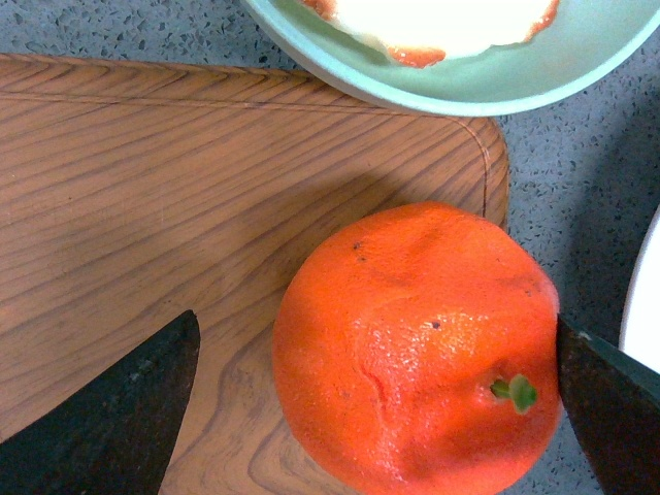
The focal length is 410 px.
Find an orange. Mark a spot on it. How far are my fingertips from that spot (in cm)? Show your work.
Where the fingertips would meet: at (371, 328), depth ≈ 10.2 cm
Orange: at (413, 350), depth ≈ 8.5 cm
Ahead = object depth - fingertip depth = 8.5 - 10.2 = -1.7 cm
Right of the fingertips ≈ 0.7 cm
Down from the fingertips ≈ 0.2 cm
Distance = √(ahead² + right² + down²) = √((-1.7)² + 0.7² + 0.2²) = 1.8 cm
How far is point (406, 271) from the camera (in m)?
0.09
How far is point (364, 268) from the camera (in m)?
0.09
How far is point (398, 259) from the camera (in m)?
0.09
